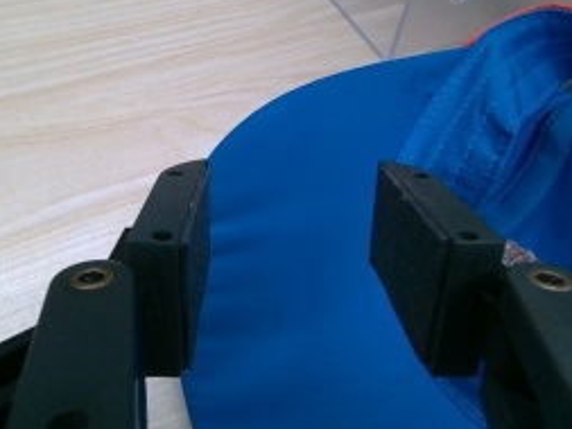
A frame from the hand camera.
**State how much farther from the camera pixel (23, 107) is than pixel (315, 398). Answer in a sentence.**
Seen from the camera, pixel (23, 107) lies further off than pixel (315, 398) by about 5.2cm.

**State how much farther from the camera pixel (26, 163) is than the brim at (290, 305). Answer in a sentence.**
Seen from the camera, pixel (26, 163) lies further off than the brim at (290, 305) by about 2.9cm.

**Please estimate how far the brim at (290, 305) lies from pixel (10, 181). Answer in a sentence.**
The vector from the brim at (290, 305) to pixel (10, 181) has a length of 11.2cm.

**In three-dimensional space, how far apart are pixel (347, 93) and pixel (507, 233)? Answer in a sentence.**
Measured in 3D, the distance from pixel (347, 93) to pixel (507, 233) is 7.7cm.

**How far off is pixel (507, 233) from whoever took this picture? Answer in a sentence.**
From the lens, pixel (507, 233) is about 17.7cm away.

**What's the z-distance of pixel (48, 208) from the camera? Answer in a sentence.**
The depth of pixel (48, 208) is 17.0cm.

